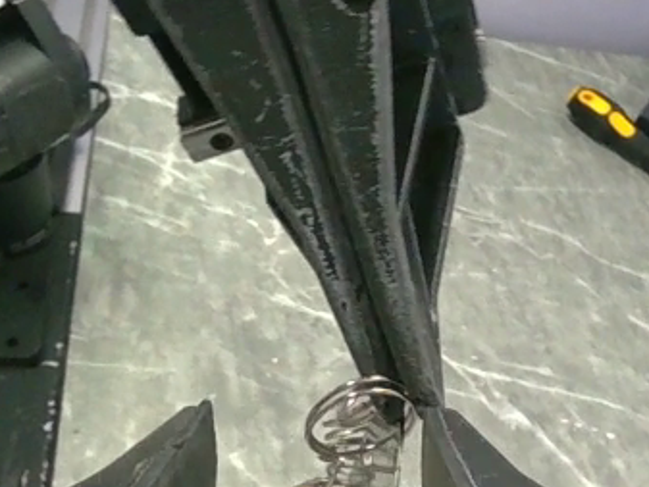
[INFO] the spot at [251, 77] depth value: 15.7cm.
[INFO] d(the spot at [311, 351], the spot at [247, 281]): 6.3cm.
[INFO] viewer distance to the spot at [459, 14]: 18.9cm.
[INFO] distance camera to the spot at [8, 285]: 48.4cm.
